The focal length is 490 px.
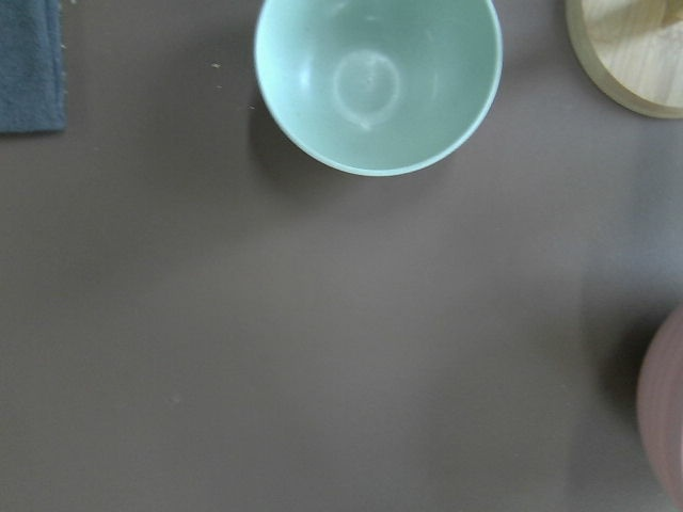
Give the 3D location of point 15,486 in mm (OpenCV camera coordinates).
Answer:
(-211, 150, 316)

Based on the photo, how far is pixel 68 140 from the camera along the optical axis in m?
0.310

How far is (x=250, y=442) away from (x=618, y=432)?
0.827ft

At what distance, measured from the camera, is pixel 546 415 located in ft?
1.106

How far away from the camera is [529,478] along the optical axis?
33.8 centimetres

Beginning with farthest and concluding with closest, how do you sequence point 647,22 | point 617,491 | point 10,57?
point 617,491 → point 647,22 → point 10,57

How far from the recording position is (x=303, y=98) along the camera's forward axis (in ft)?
0.998

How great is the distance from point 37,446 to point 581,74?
1.412ft

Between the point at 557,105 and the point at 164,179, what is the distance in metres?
0.262

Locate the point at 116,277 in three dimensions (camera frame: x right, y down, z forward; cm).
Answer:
(-14.4, 1.5, 31.5)

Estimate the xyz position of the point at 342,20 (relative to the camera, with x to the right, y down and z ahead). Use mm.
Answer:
(-1, -145, 306)

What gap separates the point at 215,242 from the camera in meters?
0.318

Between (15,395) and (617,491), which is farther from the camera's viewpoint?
(617,491)

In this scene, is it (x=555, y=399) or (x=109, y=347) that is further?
(x=555, y=399)

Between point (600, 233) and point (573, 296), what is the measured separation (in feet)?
0.152

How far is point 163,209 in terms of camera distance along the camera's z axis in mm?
315

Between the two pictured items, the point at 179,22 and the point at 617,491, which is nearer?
the point at 179,22

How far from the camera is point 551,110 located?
1.076 feet

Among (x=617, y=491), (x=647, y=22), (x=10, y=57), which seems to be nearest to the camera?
(x=10, y=57)

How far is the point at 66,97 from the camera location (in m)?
0.308

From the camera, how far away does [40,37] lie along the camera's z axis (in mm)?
297

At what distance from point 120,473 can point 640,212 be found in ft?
1.270

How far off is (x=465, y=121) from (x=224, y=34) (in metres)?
0.162
